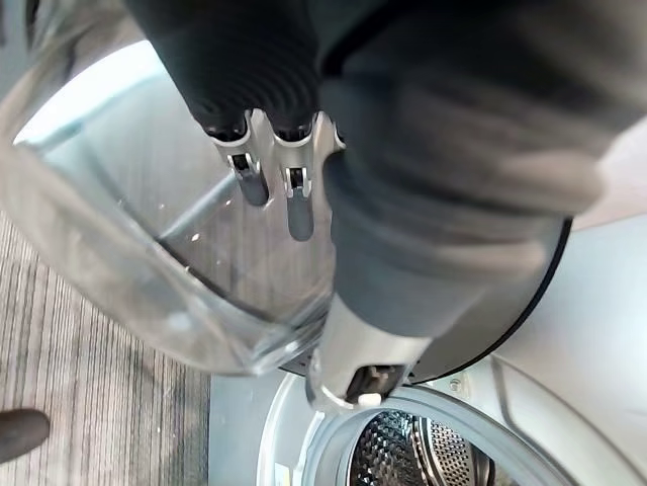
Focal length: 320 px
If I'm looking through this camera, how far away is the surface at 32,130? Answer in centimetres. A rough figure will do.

Its depth is about 20 cm.

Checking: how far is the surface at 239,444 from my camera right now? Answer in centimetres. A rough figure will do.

It's roughly 49 cm from the lens.

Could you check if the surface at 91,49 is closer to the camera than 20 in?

yes

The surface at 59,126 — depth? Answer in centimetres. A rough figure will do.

Somewhere near 21 cm.

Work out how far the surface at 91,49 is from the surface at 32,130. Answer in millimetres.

That's roughly 68 mm.

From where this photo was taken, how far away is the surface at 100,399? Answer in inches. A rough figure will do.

18 in or so.

